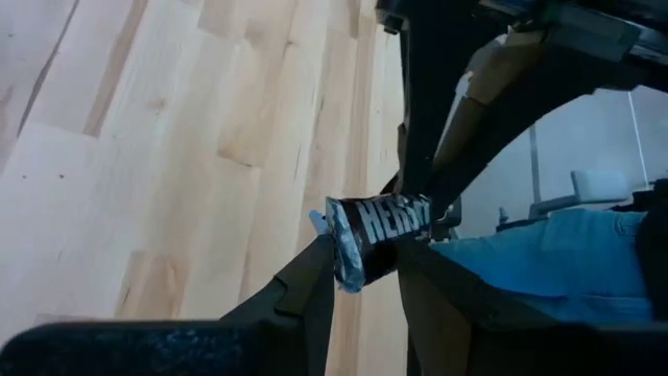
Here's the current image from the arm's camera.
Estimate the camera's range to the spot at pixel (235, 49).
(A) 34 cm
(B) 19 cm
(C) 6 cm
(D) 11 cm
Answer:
(A) 34 cm
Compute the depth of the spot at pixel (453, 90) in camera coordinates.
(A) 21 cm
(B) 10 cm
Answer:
(B) 10 cm
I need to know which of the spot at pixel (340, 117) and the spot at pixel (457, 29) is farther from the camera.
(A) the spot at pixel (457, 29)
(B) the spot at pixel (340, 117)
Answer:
(B) the spot at pixel (340, 117)
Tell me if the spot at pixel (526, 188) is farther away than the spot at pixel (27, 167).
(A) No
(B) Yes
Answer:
(B) Yes
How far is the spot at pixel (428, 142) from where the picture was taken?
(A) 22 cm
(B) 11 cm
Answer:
(B) 11 cm
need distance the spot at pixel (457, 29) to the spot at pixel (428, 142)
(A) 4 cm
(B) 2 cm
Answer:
(A) 4 cm
